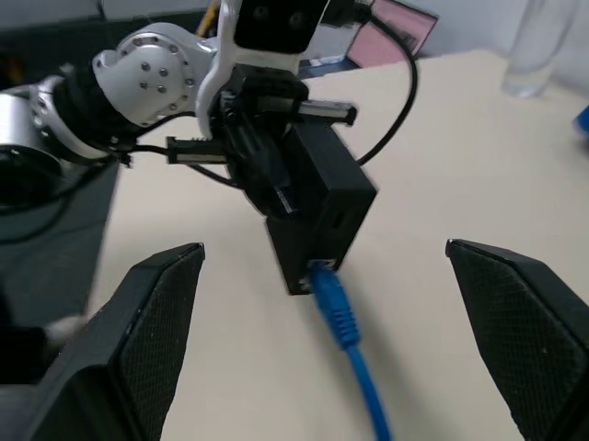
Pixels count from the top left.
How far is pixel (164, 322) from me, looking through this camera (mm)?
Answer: 73 mm from the camera.
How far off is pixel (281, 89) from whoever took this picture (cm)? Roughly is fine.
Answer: About 18 cm from the camera.
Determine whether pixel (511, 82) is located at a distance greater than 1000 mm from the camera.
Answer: No.
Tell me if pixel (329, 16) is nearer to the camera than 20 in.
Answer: Yes.
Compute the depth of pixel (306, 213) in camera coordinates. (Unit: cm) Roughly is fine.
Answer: Looks like 15 cm.
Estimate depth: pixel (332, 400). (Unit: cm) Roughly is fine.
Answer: Estimated at 27 cm.
